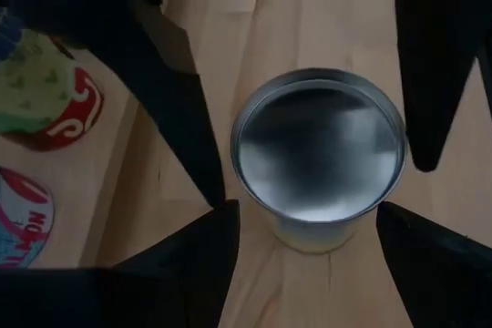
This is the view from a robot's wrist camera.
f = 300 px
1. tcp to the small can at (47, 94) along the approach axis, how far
64 mm
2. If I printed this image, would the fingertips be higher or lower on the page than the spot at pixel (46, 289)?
Higher
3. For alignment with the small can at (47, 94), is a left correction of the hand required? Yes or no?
Yes
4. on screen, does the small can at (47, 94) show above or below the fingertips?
Above
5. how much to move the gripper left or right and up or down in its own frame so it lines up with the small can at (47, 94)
Left: 140 mm; up: 39 mm
